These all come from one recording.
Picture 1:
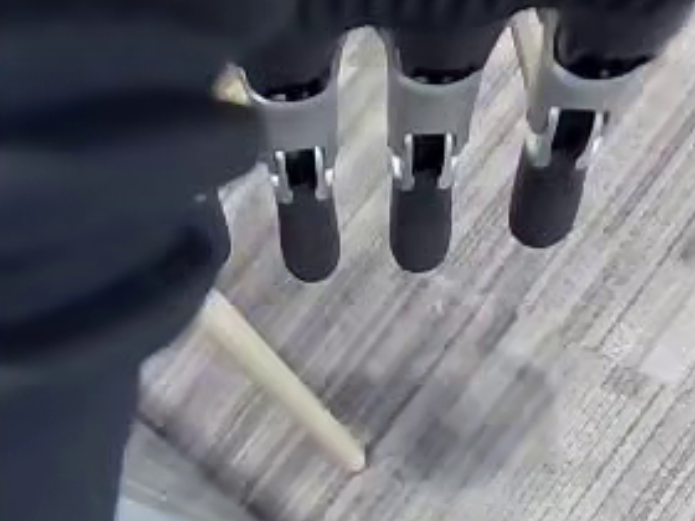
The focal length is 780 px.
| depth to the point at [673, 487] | 563 mm. |
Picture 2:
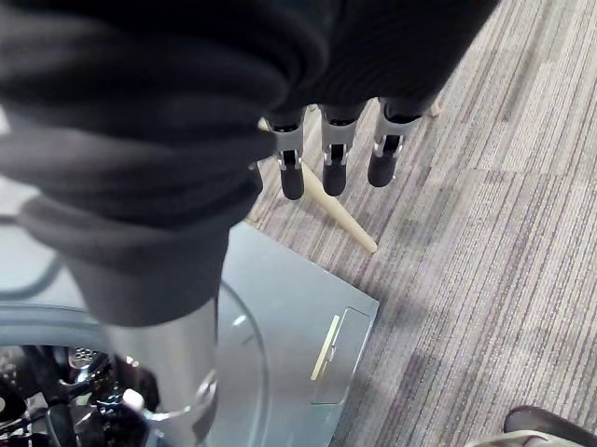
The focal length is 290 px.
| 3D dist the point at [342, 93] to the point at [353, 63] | 10 mm. |
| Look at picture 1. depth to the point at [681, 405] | 592 mm. |
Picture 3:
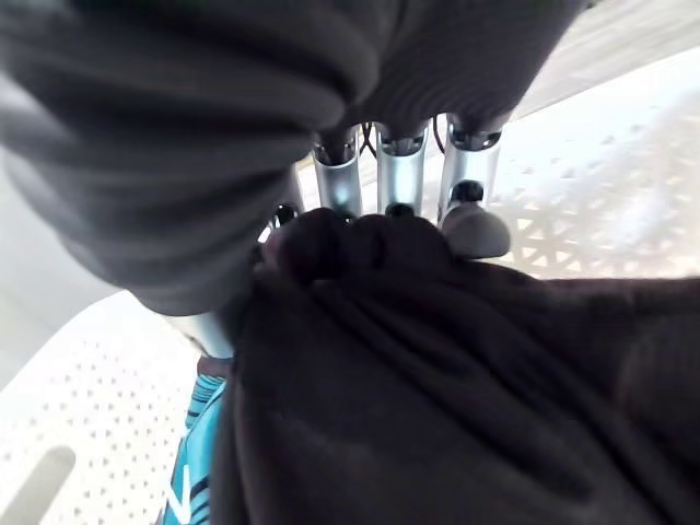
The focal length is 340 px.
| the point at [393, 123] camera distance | 76 mm. |
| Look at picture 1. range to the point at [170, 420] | 734 mm. |
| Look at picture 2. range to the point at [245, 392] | 301 mm. |
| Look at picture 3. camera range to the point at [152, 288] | 70 mm. |
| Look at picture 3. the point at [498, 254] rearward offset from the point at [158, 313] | 21 mm. |
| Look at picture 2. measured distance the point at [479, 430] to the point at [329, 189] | 392 mm. |
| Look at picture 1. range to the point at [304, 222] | 159 mm. |
